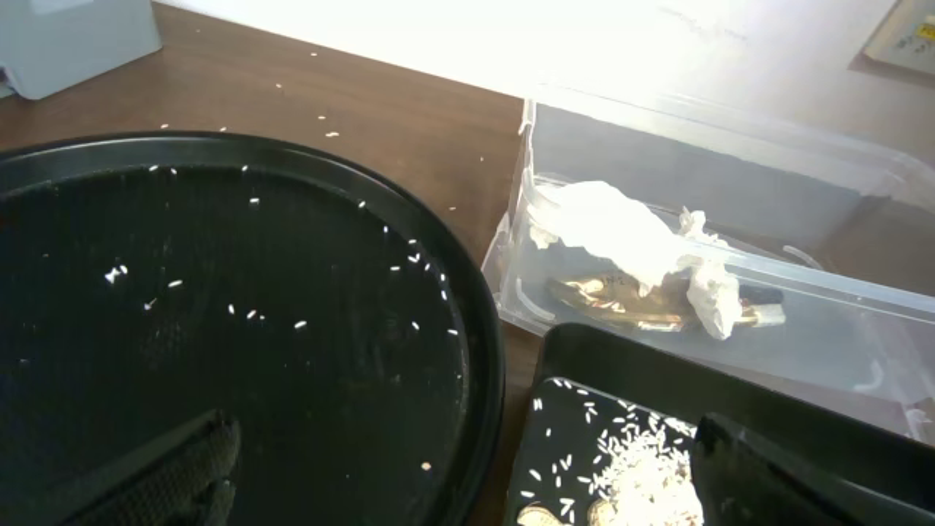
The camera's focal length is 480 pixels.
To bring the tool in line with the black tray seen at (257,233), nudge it left.
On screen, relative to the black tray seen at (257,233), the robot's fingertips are lower.
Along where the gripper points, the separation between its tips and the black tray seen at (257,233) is 9.0 in.
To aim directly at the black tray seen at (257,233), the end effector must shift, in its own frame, down.
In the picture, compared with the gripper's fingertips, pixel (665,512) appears lower.
